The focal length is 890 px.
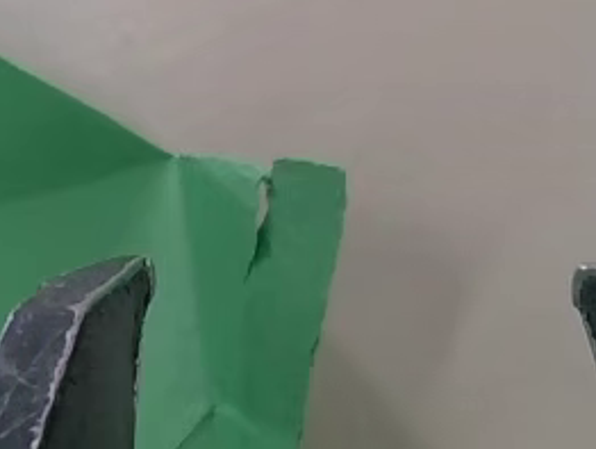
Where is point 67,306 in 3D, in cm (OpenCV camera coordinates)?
(-2.0, 0.7, 7.8)

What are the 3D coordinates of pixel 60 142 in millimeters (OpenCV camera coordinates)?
(-48, -17, 180)

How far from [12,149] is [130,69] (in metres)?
0.039

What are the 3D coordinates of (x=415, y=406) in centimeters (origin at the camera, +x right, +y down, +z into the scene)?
(1.9, 3.0, 14.8)

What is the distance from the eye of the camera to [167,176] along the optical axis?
0.177 meters

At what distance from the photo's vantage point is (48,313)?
0.252 ft

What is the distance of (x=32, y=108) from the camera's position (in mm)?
180

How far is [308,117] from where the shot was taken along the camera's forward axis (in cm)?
19.2

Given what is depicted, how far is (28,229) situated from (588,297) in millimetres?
112

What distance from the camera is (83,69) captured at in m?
0.208

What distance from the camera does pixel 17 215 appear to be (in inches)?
6.96

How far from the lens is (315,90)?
19.7 centimetres

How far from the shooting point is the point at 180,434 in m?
0.142

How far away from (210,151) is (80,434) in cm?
12.4

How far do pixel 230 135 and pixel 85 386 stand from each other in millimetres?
123

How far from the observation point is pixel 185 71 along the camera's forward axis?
0.204m
